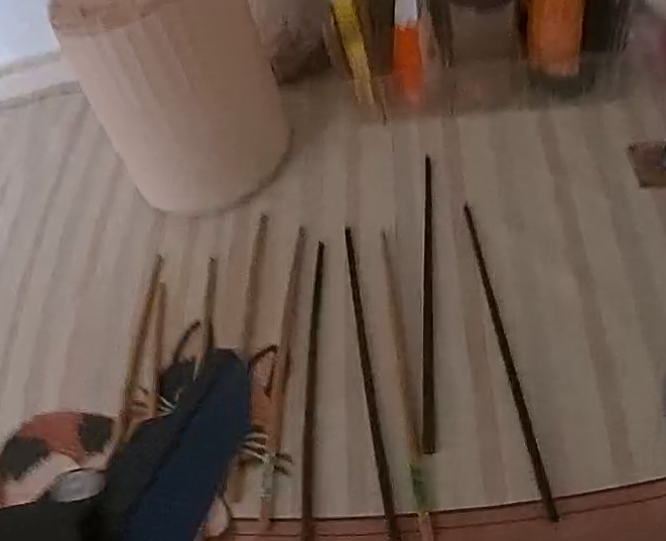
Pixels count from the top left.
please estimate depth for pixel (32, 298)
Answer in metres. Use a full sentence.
In this image, the depth of pixel (32, 298) is roughly 0.540 m.

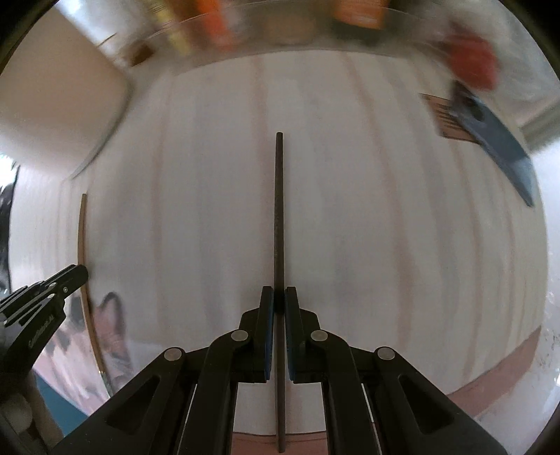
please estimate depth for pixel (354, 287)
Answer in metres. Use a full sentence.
In this image, the depth of pixel (354, 287) is roughly 0.132 m.

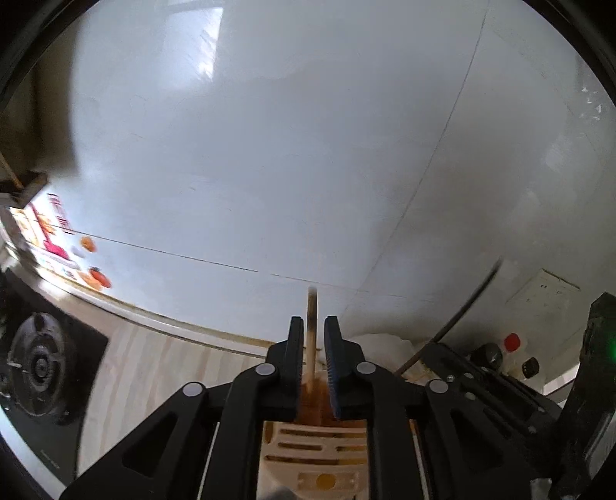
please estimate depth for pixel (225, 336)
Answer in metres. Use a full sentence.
In this image, the depth of pixel (225, 336) is roughly 0.350 m.

